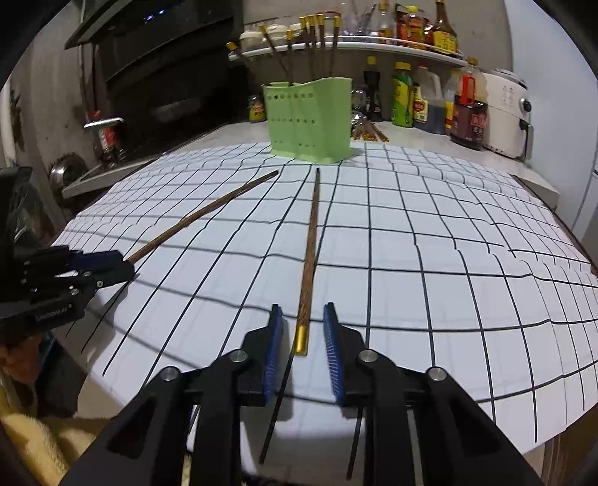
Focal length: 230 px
Prompt: Figure out the depth difference between the point at (154,88) and the closer point at (128,391)
Response: about 623 mm

Prompt: Find the distance between the point at (116,335) and the camera.
Response: about 120 mm

Prompt: Estimate the distance between the camera and the point at (453,212).
Response: about 213 mm

Prompt: how far away is the point at (478,123) from the camera in this shot
Response: about 420 mm

Prompt: Estimate how far from the lens the point at (124,384) is.
Response: about 93 mm

Prompt: Report the depth value at the point at (342,371).
Response: about 71 mm

